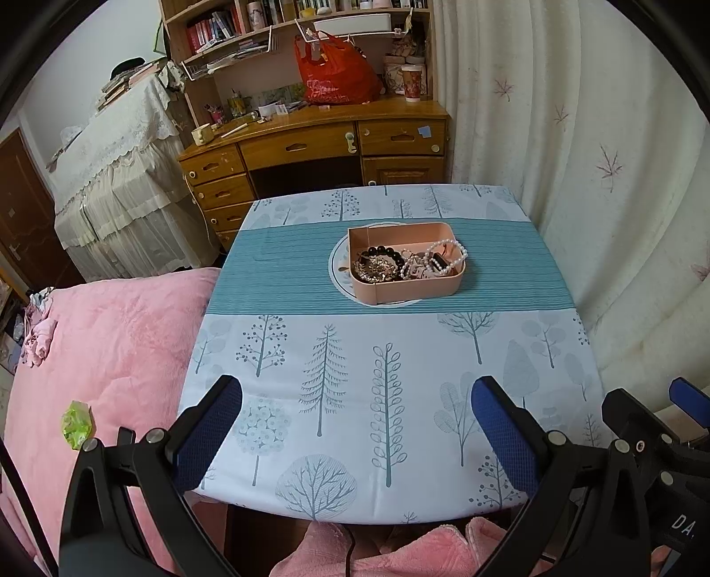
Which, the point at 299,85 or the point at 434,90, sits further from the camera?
the point at 299,85

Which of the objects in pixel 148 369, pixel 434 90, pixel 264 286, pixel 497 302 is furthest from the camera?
pixel 434 90

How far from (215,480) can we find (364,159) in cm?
109.6

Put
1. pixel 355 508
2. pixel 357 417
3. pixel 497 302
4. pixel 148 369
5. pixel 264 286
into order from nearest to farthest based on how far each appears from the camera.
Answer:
pixel 355 508
pixel 357 417
pixel 497 302
pixel 264 286
pixel 148 369

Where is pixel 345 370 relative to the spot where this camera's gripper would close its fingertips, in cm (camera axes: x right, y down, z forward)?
(-1.0, 5.9, 23.2)

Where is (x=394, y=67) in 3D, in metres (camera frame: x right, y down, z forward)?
(0.194, -1.091, 0.921)

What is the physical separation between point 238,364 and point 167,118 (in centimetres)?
130.6

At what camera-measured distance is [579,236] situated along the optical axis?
0.331m

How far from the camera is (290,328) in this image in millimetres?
413

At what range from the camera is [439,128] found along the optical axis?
84.1 cm

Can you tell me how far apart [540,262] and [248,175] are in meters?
1.140

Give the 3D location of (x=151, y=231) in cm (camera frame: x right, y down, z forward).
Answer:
(-111.0, -38.4, 116.7)

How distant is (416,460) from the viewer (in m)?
0.280

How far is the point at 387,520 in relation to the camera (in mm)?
238

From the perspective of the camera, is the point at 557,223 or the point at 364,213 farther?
the point at 364,213

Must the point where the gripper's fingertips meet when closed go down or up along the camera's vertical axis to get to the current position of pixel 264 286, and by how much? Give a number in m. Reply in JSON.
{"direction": "up", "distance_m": 0.060}

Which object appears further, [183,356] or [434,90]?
[434,90]

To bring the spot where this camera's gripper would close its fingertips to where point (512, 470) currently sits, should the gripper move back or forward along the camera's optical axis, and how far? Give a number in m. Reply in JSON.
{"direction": "back", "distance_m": 0.063}

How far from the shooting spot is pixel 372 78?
87.7 cm

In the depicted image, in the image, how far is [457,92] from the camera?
2.276 feet

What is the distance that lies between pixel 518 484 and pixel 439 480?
0.831 feet

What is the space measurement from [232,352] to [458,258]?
386 millimetres

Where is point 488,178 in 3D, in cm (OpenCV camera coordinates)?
(38.6, -35.0, 65.5)

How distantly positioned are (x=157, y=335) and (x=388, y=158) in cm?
101.1

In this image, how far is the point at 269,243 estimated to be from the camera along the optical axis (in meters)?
0.542

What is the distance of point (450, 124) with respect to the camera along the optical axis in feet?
2.722

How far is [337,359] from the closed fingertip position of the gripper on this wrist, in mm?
248
